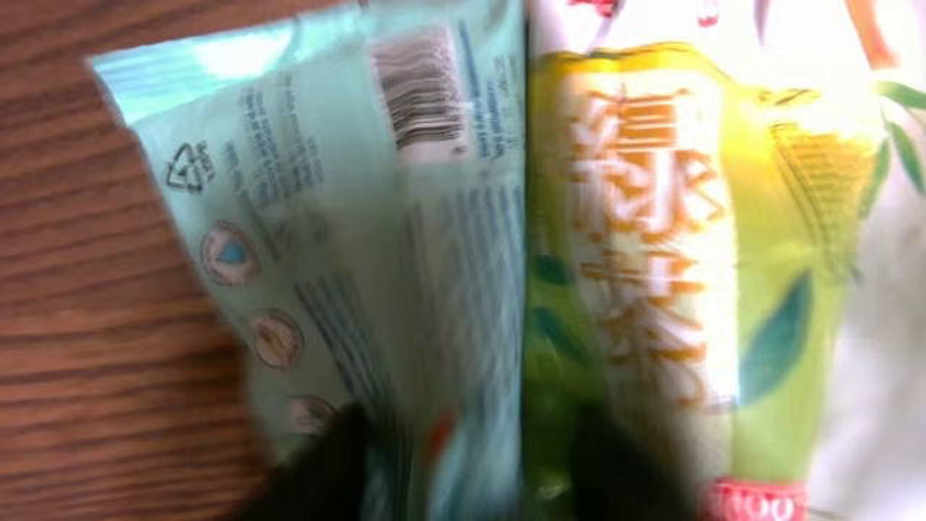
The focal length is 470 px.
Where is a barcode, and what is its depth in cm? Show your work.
Location: (415, 70)
Edges: (386, 105), (459, 91)
Span in the image = sqrt((459 - 386)^2 + (105 - 91)^2) = 74 px
Physical span: about 1.5 cm
Depth = focal length * physical span / span in the image = 470 * 1.5 / 74 = 9.5 cm
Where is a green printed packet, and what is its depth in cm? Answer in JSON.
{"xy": [326, 123], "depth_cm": 9.4}
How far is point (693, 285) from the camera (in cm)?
8.2
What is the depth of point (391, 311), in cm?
9.0
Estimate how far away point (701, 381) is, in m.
0.083
